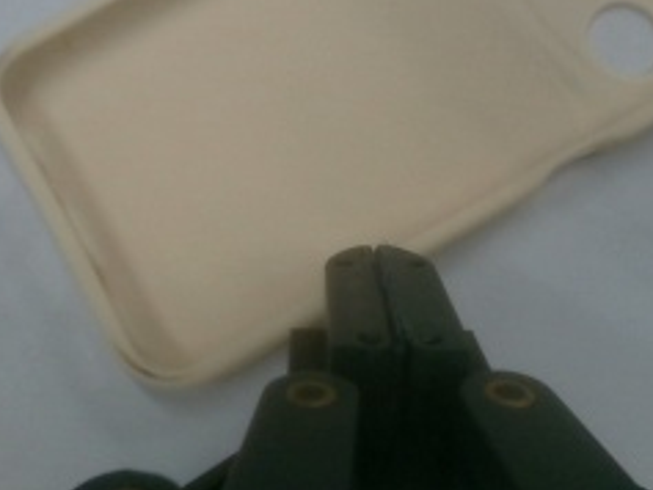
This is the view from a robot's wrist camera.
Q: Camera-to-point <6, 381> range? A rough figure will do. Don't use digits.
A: one hundred twenty-six millimetres
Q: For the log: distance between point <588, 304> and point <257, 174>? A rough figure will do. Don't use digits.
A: seventy-eight millimetres
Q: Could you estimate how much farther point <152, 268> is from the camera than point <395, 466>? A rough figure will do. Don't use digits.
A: fifty-four millimetres
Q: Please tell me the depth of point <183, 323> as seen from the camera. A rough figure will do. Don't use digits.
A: one hundred twenty-eight millimetres
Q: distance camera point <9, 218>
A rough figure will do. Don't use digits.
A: one hundred thirty-one millimetres
